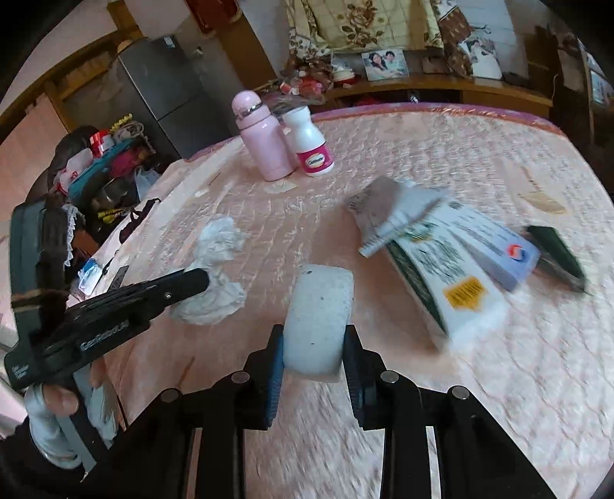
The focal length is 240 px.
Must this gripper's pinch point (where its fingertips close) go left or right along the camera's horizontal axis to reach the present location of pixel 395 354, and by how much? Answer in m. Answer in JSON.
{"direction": "right", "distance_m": 0.061}

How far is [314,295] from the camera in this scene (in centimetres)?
11.9

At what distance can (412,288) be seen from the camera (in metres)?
0.15

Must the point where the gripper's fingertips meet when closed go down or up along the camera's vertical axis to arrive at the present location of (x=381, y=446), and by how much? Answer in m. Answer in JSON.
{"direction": "down", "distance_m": 0.076}

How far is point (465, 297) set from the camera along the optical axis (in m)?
0.12

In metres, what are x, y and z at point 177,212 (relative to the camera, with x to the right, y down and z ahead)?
(-0.326, -0.151, 0.510)

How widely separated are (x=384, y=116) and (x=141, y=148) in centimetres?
150.0

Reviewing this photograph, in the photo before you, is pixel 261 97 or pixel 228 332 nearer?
pixel 228 332

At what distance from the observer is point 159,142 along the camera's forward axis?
118.5 centimetres

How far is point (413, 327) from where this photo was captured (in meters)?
0.16

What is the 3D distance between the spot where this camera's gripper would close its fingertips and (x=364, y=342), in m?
0.06

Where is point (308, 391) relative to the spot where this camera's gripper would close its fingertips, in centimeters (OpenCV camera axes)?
(-0.1, 5.1, 3.1)

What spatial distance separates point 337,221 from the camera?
0.26 meters

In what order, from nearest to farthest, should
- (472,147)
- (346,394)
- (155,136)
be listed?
(346,394)
(472,147)
(155,136)

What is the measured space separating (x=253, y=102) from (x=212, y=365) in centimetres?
36.4

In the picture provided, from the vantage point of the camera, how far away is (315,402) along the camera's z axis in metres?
0.15

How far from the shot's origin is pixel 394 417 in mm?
57

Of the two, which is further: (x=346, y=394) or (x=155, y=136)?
(x=155, y=136)

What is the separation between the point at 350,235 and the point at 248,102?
10.48 inches

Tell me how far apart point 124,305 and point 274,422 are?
0.13m

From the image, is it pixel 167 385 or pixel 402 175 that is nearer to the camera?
pixel 167 385

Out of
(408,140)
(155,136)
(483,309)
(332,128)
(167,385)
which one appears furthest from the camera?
(155,136)

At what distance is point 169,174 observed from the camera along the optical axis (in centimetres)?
81.7

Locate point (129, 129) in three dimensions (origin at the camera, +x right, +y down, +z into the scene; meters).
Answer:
(-1.130, -0.907, 0.961)

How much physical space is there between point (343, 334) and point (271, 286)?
0.469ft

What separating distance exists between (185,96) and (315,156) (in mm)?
1738

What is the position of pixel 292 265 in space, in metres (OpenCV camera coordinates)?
(-0.017, -0.008, 0.246)
